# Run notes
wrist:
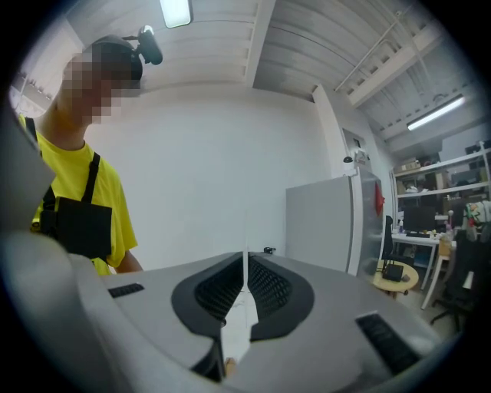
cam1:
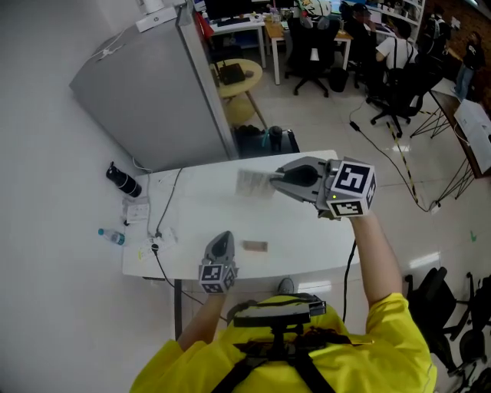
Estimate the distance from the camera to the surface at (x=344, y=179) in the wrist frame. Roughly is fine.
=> 440 mm.
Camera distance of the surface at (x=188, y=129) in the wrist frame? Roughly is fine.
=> 926 mm.
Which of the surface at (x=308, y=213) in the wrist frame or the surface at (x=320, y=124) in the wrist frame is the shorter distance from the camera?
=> The surface at (x=308, y=213) in the wrist frame.
